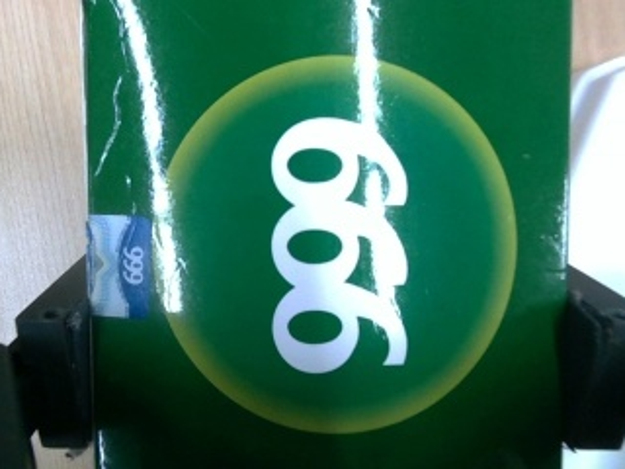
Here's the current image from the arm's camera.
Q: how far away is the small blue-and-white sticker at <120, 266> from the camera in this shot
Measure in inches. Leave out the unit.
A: 2.2
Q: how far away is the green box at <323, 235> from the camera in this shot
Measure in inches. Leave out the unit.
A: 2.2
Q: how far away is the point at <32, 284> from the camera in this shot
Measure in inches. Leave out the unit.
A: 6.1
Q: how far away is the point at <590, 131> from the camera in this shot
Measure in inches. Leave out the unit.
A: 6.4
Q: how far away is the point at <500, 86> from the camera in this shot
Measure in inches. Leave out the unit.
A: 2.3
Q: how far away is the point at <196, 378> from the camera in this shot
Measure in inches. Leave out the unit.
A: 2.2
